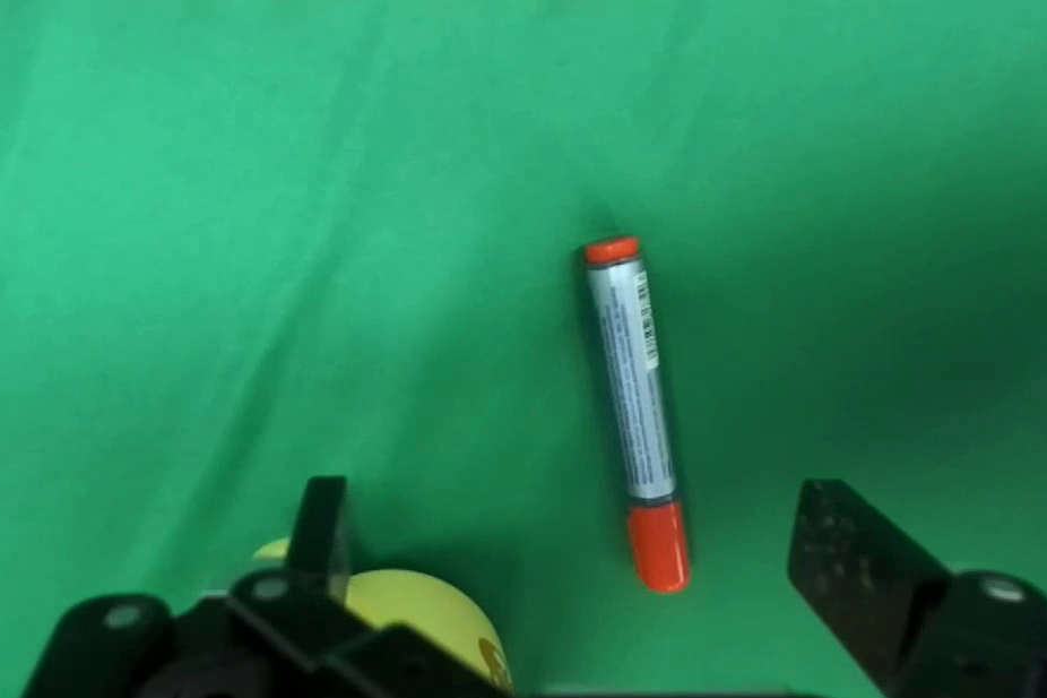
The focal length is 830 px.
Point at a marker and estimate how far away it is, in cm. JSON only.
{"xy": [614, 256], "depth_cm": 26.5}
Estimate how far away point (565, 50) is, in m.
0.261
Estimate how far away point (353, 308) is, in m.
0.284
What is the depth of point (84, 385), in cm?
29.0
